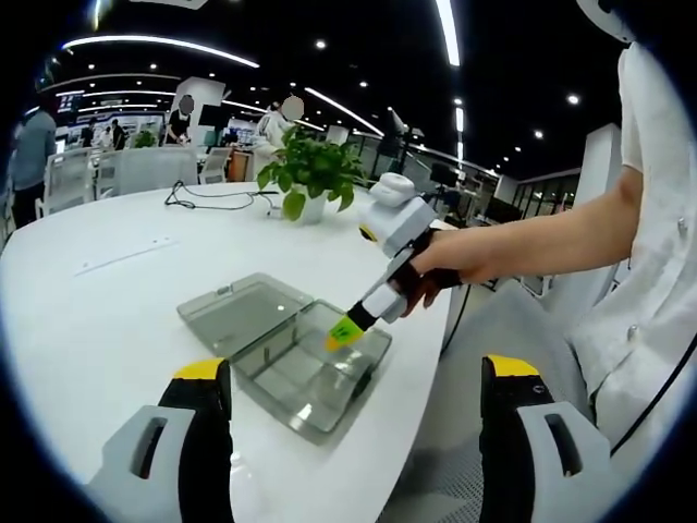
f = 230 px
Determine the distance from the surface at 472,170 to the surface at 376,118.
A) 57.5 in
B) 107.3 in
B)
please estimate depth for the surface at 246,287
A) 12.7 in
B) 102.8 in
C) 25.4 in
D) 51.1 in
A)
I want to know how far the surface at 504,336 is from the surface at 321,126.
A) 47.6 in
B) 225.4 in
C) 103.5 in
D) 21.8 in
B)
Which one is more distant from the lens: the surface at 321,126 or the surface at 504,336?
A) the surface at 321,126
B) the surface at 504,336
A)
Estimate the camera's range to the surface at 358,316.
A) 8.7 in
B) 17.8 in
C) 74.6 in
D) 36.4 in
A)
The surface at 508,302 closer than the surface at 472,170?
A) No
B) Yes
B)
